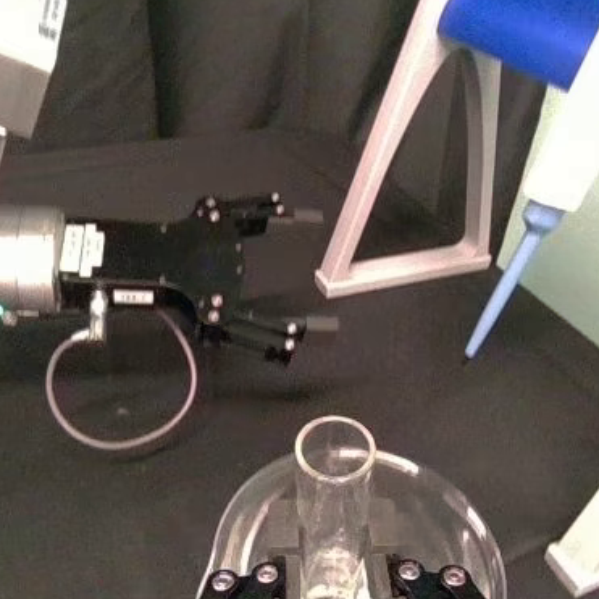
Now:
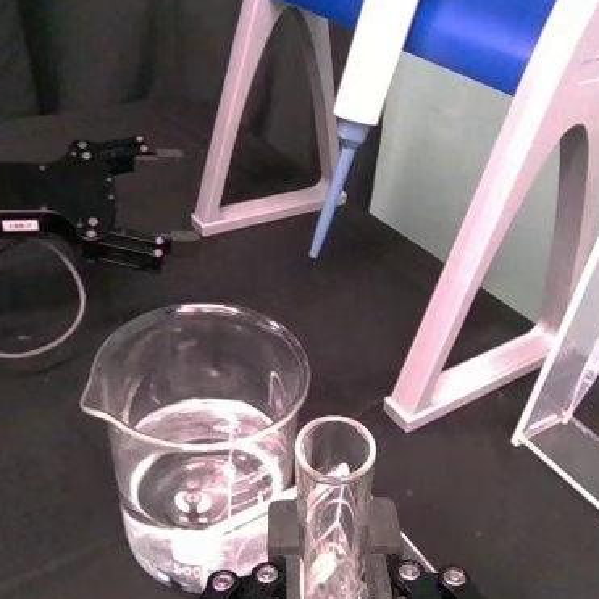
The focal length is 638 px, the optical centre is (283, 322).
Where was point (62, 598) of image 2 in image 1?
out of view
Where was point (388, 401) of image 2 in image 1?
[553, 549]
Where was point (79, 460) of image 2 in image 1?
[174, 588]
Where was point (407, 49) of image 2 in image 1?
out of view
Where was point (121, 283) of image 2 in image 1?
[234, 350]
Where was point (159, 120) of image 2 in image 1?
[284, 153]
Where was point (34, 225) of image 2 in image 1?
[149, 298]
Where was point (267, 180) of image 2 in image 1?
[400, 231]
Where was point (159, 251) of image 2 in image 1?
[290, 341]
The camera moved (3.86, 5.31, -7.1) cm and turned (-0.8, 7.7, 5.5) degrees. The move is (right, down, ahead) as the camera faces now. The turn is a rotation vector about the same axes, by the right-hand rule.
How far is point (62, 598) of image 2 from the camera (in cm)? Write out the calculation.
Match in image 1: out of view, so can't triangulate
Depth by eye ≈ 31.9 cm
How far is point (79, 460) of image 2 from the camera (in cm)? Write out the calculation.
Match in image 1: (174, 588)
Lens distortion: small
With the camera's turn undone = (174, 588) rotated by (0.8, -7.7, -5.5) degrees = (111, 599)
Disparity in y = 599 - 460 = 139 px
Pixels from centre = 599 - 322 = 277 px
Depth = (focal length * move down - pixels from centre * move ahead) / disparity = (638 * 5.31 - 277 * (-7.1)) / 139 = (3387.78 - (-1966.7)) / 139 = 5354.48 / 139 = 38.5 cm
